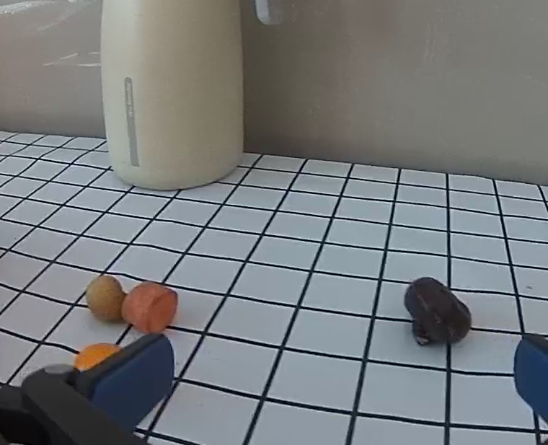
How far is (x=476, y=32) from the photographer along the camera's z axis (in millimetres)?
463

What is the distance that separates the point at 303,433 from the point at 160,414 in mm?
72

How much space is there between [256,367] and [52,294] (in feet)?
0.507

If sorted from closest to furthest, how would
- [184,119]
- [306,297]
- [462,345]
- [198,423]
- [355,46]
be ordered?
1. [198,423]
2. [462,345]
3. [306,297]
4. [184,119]
5. [355,46]

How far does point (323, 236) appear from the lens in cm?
40.9

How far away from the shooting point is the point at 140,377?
0.108 meters

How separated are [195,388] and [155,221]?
19.0 centimetres

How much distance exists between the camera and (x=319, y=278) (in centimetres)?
35.9

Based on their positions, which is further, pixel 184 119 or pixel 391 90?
pixel 391 90

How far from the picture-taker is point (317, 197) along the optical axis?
1.533 ft

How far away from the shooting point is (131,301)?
0.304m

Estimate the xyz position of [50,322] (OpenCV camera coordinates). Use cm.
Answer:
(-14.3, 6.2, 31.7)

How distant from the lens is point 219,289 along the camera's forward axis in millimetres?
351

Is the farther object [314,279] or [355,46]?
[355,46]

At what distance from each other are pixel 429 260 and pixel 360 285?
2.40 inches

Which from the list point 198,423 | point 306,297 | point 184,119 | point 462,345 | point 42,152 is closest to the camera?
point 198,423

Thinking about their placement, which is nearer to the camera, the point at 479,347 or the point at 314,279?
the point at 479,347

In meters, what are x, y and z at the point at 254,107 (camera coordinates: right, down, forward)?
(-0.022, -0.121, 0.562)

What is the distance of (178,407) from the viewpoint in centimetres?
26.0

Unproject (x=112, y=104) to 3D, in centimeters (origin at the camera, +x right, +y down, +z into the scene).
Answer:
(-14.4, -10.2, 45.4)

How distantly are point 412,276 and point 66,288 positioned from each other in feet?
0.780

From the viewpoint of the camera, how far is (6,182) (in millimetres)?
499

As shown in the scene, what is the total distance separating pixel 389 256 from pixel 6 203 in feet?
1.142
